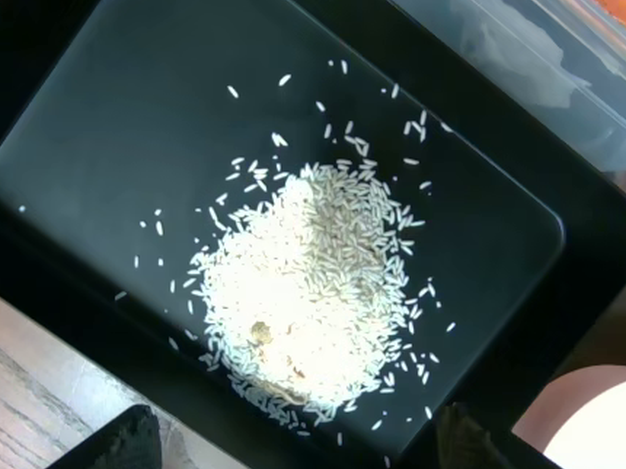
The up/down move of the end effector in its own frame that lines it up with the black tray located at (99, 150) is 2.1 cm up.
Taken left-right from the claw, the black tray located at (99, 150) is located 9.2 cm to the left.
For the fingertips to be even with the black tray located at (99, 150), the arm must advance 15.1 cm.
